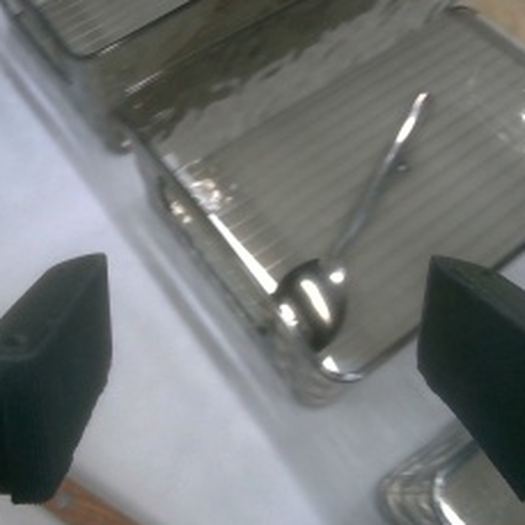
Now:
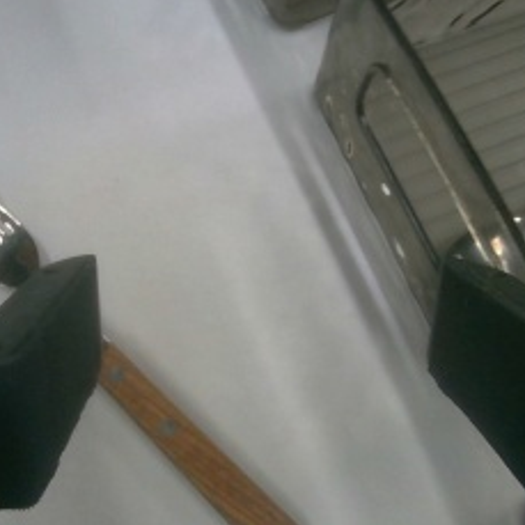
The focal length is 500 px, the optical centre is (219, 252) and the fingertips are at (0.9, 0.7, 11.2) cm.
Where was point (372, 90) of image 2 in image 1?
[169, 193]
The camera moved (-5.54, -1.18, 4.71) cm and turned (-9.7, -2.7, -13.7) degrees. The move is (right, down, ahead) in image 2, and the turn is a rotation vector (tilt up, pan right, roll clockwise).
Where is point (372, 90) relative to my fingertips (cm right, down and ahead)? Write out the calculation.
Match in image 1: (169, 193)
Lens distortion: small
Without the rotation = (169, 193) rotated by (9.7, 2.7, 13.7) degrees = (217, 98)
Parallax in x = 217 - 372 = -155 px
Pixels from centre = 217 - 219 = -2 px
Depth = (focal length * move right - pixels from centre * move ahead) / parallax = (500 * (-5.54) - (-2) * 4.71) / (-155) = (-2770 - (-9.42)) / (-155) = -2760.58 / (-155) = 17.8 cm
Right of the camera = (x - centre x) * depth / focal length = (372 - 219) * 17.8 / 500 = 5.4 cm
Down from the camera = (y - centre y) * depth / focal length = (90 - 252) * 17.8 / 500 = -5.8 cm
From the fingertips = (right, down, depth) - fingertips = (5.4, -5.8, 17.8) - (0.9, 0.7, 11.2) = (4.5, -6.5, 6.6) cm
Between the fingers? no
